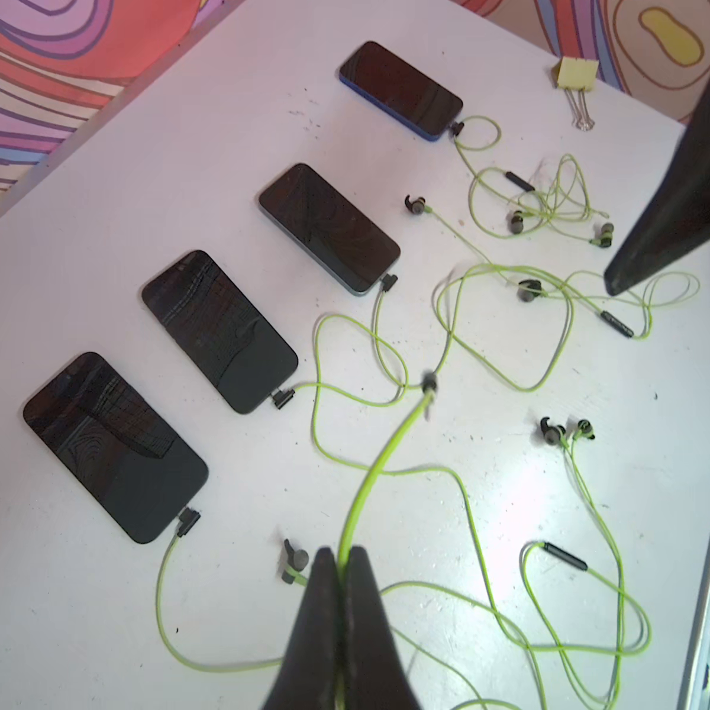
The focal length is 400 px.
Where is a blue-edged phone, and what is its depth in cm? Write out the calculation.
Pixel: (378, 75)
Edge pixels: (351, 56), (450, 124)
Apparent size = √((450 - 351)² + (124 - 56)²) = 120 px
Physical size ≈ 14.7 cm
Distance from the camera = focal length · physical size / apparent size = 400 · 14.7 / 120 = 49.0 cm
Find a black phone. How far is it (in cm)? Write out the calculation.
Pixel: (315, 215)
Edge pixels: (276, 180), (381, 275)
Apparent size = √((381 - 276)² + (275 - 180)²) = 142 px
Physical size ≈ 14.6 cm
Distance from the camera = focal length · physical size / apparent size = 400 · 14.6 / 142 = 41.1 cm
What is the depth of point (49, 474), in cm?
31.2
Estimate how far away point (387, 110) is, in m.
0.47
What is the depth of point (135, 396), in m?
0.33
